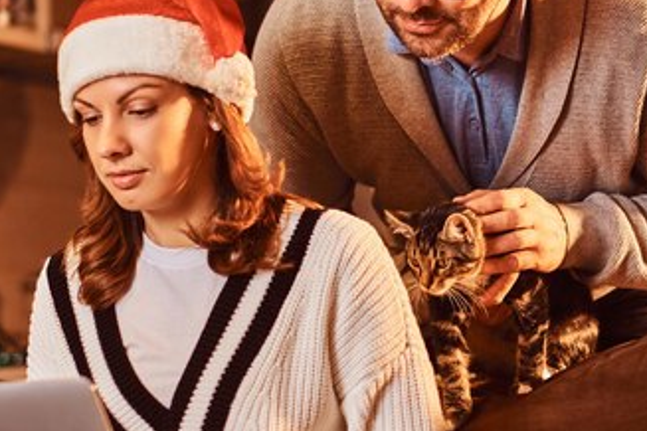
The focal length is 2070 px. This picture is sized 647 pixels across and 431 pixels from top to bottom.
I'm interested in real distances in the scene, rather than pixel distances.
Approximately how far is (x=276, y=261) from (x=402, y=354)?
158 millimetres

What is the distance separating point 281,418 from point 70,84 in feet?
1.29

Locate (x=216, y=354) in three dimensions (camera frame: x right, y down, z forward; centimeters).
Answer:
(-10, 13, 199)

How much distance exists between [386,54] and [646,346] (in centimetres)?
54

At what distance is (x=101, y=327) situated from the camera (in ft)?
6.79

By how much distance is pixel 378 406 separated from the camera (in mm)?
1948

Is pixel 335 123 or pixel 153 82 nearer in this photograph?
pixel 153 82

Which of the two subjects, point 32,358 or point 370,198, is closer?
point 32,358

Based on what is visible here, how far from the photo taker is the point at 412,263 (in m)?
2.15

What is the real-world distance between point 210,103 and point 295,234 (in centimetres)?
16

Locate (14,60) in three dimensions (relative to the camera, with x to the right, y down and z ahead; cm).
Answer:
(-60, -30, 405)

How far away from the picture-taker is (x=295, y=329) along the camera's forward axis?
199 centimetres

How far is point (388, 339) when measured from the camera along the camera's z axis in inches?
77.1

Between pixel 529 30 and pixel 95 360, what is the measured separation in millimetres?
660

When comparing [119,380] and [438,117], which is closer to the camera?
[119,380]

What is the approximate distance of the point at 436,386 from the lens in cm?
204

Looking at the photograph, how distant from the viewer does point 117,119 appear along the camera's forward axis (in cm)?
201

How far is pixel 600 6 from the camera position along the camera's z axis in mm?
2353

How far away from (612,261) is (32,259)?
2233mm

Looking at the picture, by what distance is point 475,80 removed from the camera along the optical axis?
239 cm

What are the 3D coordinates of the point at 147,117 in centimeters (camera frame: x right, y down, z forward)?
(-17, -10, 202)
